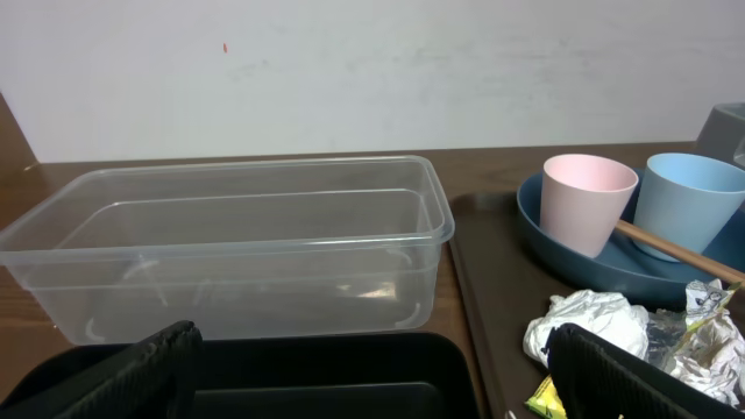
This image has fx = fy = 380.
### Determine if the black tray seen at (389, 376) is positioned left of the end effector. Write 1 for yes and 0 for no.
0

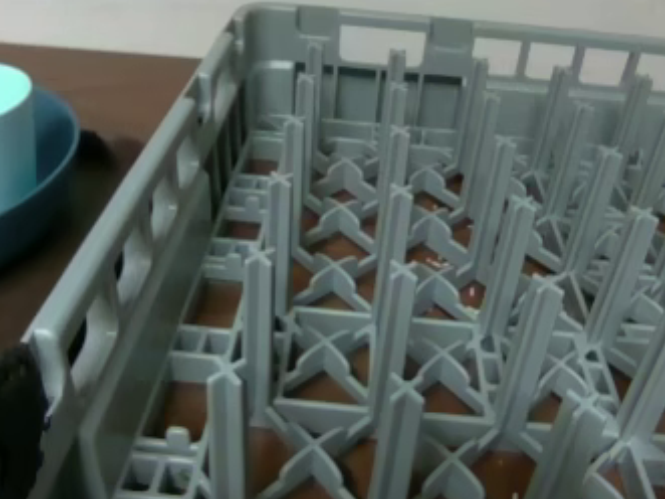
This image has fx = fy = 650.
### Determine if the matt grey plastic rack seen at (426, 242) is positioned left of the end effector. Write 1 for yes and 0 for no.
0

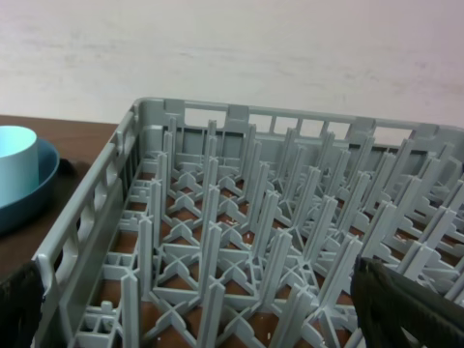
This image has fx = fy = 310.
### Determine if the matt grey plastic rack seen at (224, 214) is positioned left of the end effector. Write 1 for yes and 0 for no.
0

